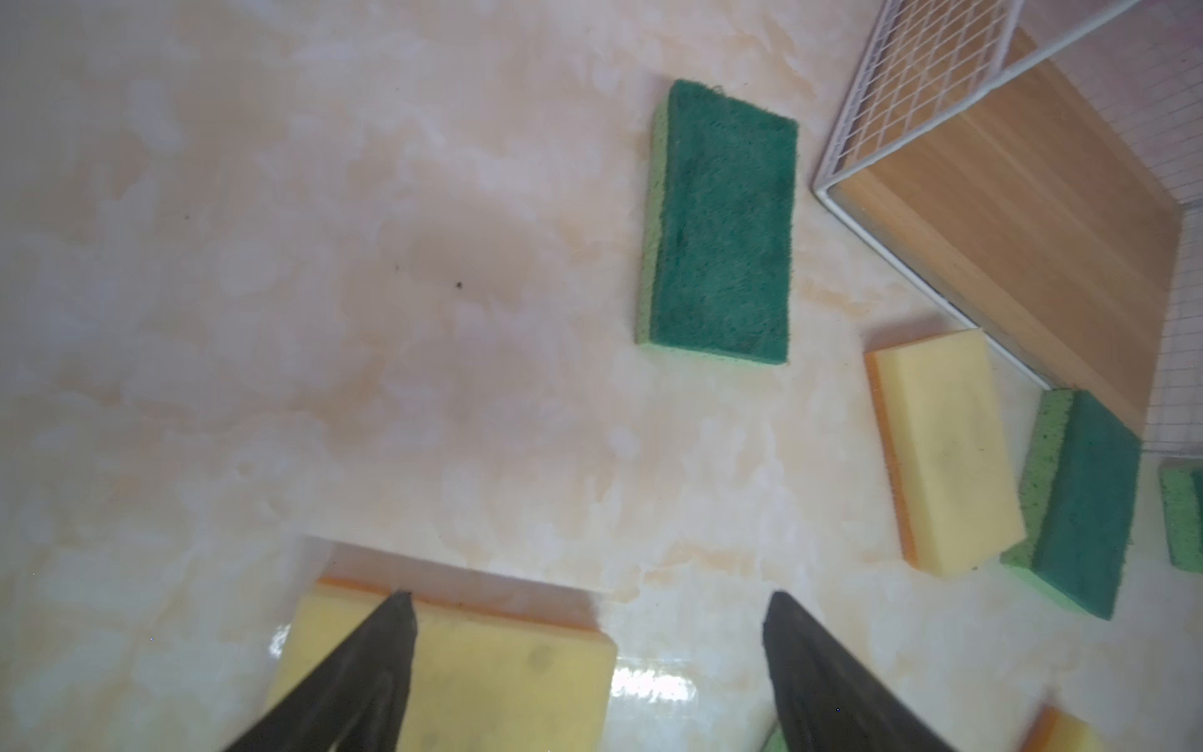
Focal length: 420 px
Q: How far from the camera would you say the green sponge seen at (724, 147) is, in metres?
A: Close to 0.20 m.
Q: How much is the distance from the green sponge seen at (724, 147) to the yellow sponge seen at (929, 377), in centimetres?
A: Best guess: 16 cm.
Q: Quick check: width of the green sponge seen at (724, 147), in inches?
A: That'd be about 3 in.
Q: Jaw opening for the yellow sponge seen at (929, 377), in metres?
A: Approximately 0.07 m.
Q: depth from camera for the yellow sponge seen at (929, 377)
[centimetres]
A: The camera is 22 cm from the yellow sponge seen at (929, 377).
